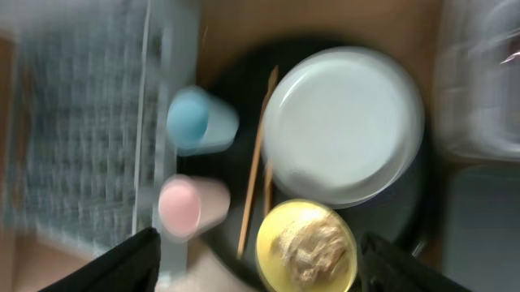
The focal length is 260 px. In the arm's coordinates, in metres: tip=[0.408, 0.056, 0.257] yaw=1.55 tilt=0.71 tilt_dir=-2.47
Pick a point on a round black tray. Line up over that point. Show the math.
Round black tray: pixel (387, 216)
Where the gripper would land: (360, 193)
Offset right in the image ≈ 0.028 m
Offset up in the image ≈ -0.025 m
Image right, in the arm's axes = (cos(yaw), sin(yaw)) = (cos(1.55), sin(1.55)) = (0.021, 1.000)
Image up, in the arm's axes = (-sin(yaw), cos(yaw)) = (-1.000, 0.021)
Move = offset right × image right + offset up × image up = 0.028 × (0.021, 1.000) + (-0.025) × (-1.000, 0.021) = (0.026, 0.027) m
Target = tip + move = (0.408, 0.056) + (0.026, 0.027) = (0.434, 0.083) m
Length of the move = √(0.026² + 0.027²) = 0.037 m
Already lined up (within 0.02 m)? 0.037 ≥ 0.02, so no
